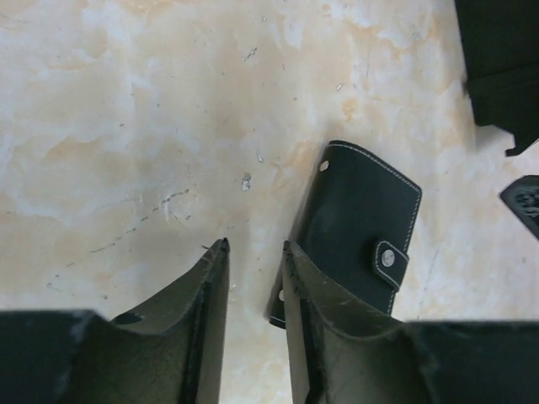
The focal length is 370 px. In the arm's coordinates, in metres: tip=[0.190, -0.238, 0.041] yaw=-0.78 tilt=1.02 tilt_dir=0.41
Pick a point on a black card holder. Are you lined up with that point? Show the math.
Black card holder: at (357, 223)
Where the gripper would land if lowered straight down: (221, 244)
Gap right in the image ≈ 0.075 m
Gap up in the image ≈ 0.009 m
Image right, in the arm's axes = (cos(yaw), sin(yaw)) = (cos(-0.78), sin(-0.78)) = (0.711, -0.703)
Image up, in the arm's axes = (-sin(yaw), cos(yaw)) = (0.703, 0.711)
Move = gap right * image right + gap up * image up = 0.075 * (0.711, -0.703) + 0.009 * (0.703, 0.711) = (0.060, -0.046) m
Goal = tip + move = (0.190, -0.238) + (0.060, -0.046) = (0.250, -0.284) m
Length of the move = sqrt(0.060^2 + (-0.046)^2) = 0.076 m
Lined up (within 0.02 m)? 0.076 >= 0.02, so no
